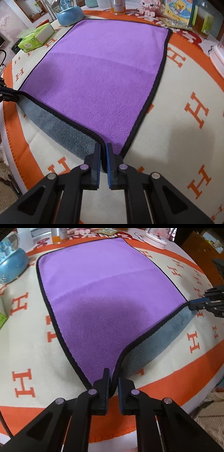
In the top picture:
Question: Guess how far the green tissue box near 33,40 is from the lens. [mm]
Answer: 224 mm

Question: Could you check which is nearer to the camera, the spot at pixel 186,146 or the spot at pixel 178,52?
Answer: the spot at pixel 186,146

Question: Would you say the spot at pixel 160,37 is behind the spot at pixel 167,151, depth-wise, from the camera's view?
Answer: yes

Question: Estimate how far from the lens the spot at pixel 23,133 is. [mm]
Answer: 163 mm

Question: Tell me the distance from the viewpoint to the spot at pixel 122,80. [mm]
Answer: 159 mm

